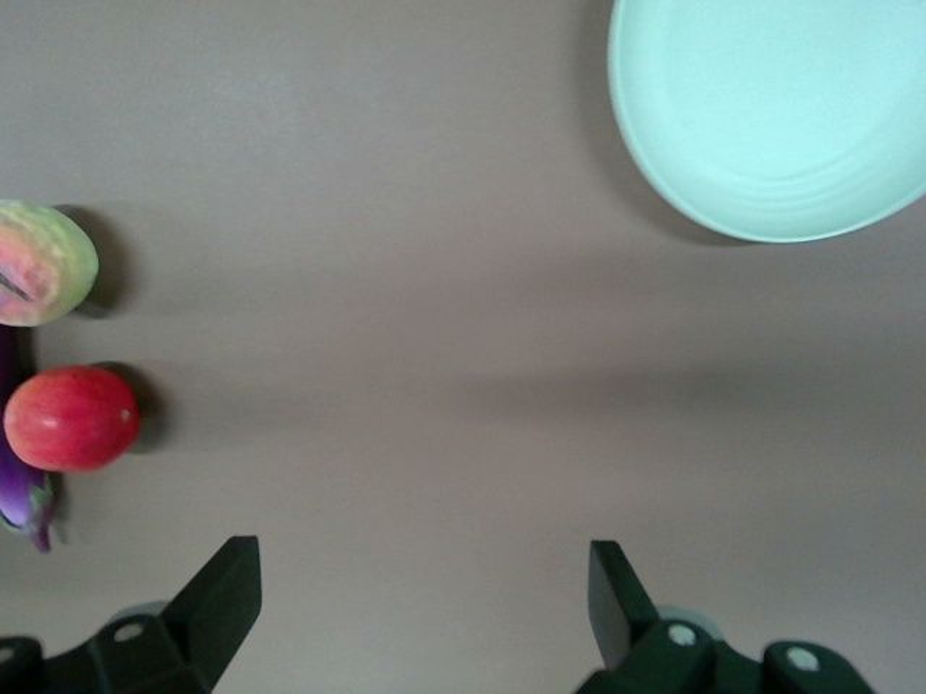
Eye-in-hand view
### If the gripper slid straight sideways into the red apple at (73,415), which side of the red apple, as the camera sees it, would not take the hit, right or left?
left

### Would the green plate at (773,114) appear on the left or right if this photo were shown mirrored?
left

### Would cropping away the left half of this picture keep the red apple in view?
no

